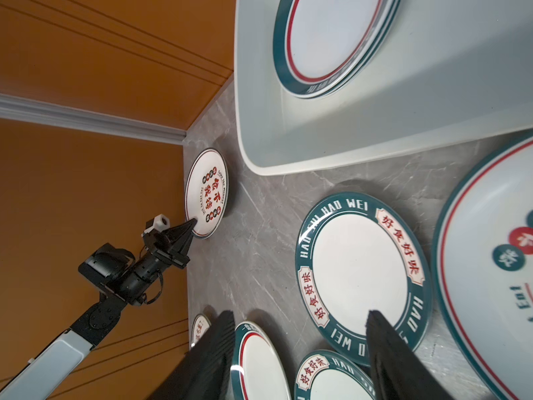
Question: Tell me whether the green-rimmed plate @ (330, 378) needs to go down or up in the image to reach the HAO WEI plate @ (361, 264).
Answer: up

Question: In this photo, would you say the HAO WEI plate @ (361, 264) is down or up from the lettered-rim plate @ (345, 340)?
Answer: up

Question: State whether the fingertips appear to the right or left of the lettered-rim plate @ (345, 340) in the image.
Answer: left

